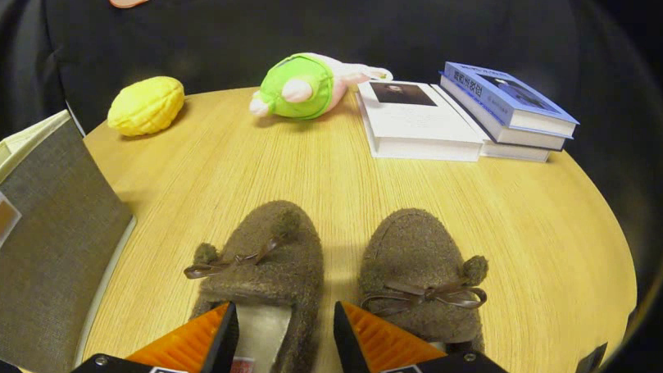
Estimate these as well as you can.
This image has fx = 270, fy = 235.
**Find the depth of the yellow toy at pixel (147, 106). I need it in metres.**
0.389 metres

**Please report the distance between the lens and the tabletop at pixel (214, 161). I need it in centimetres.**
36.5 centimetres

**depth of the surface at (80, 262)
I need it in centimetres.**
16.1 centimetres

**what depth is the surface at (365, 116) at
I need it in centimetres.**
40.2 centimetres

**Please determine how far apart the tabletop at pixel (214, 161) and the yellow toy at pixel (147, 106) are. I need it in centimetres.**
21.0 centimetres

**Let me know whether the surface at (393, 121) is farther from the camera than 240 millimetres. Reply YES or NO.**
YES

